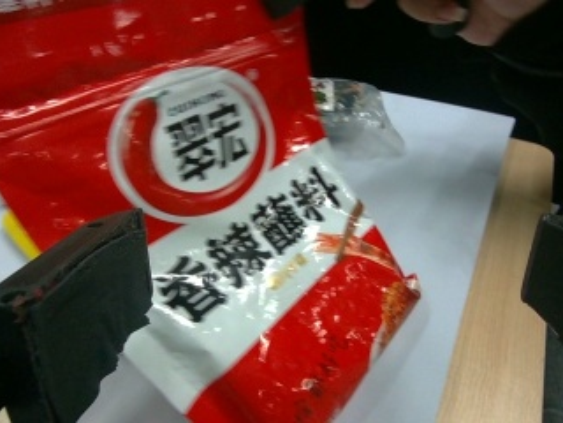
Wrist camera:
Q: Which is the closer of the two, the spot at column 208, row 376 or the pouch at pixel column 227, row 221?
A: Depth-wise, of the spot at column 208, row 376 and the pouch at pixel column 227, row 221, the nearer is the spot at column 208, row 376.
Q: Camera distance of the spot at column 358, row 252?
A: The spot at column 358, row 252 appears at a camera distance of 20.4 cm.
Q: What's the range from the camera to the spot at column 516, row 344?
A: The camera depth at the spot at column 516, row 344 is 22.7 cm.
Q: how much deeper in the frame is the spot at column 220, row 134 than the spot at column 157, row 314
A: Depth-wise, the spot at column 220, row 134 exceeds the spot at column 157, row 314 by 2.8 cm.
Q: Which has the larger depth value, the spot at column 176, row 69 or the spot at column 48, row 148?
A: Between the spot at column 176, row 69 and the spot at column 48, row 148, the object deeper in the scene is the spot at column 176, row 69.
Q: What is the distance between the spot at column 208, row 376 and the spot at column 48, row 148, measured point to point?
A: The distance separating the spot at column 208, row 376 and the spot at column 48, row 148 is roughly 10.3 cm.
